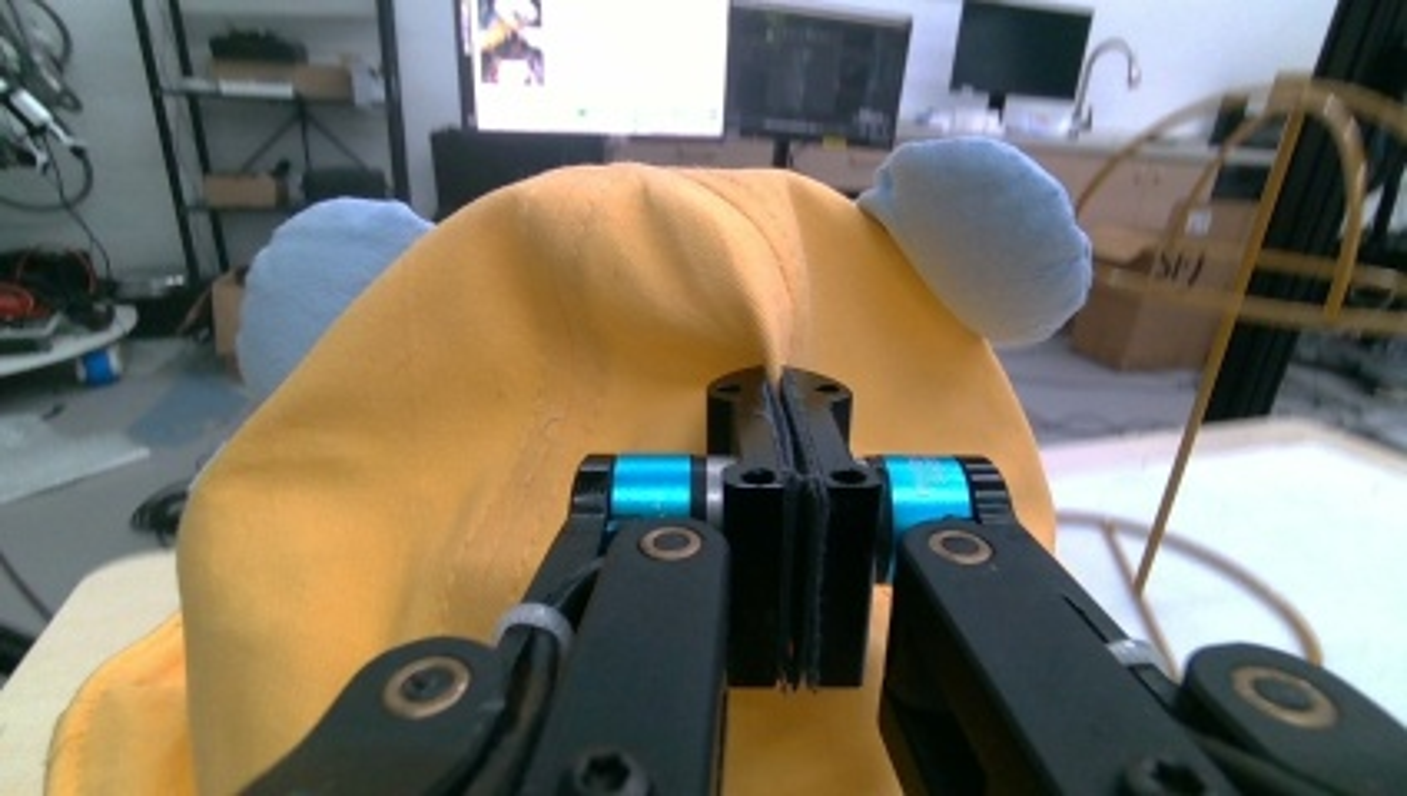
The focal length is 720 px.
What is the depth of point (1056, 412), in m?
2.518
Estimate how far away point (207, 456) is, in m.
1.732
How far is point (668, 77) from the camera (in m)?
1.630
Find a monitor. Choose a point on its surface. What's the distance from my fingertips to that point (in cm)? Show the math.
Where the fingertips would meet: at (765, 445), depth ≈ 11.4 cm
Monitor: at (602, 67), depth ≈ 156.8 cm
Forward = object depth − fingertip depth = 156.8 − 11.4 = 145.4 cm
Right of the fingertips ≈ -23.2 cm
Down from the fingertips ≈ -72.8 cm
Straight-line distance = √(forward² + right² + down²) = √(145.4² + (-23.2)² + (-72.8)²) = 164.3 cm
